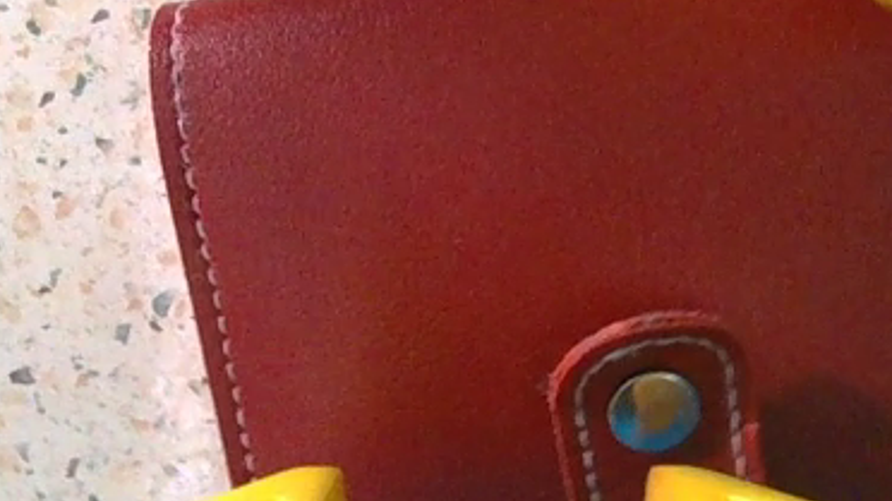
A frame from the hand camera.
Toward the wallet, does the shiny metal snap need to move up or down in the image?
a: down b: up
b
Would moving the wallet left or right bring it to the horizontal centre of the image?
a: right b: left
b
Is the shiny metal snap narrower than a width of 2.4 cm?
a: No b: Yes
b
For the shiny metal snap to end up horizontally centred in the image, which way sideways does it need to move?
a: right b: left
b
